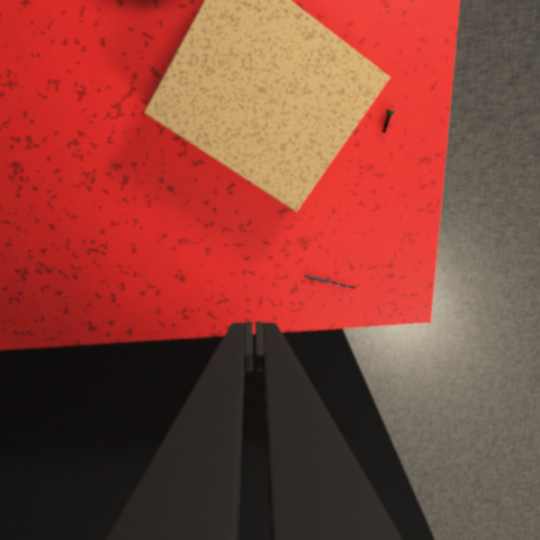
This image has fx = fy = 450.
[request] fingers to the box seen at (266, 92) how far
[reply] 28 centimetres
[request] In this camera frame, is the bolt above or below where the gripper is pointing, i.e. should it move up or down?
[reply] up
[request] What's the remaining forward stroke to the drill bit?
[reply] 30 centimetres
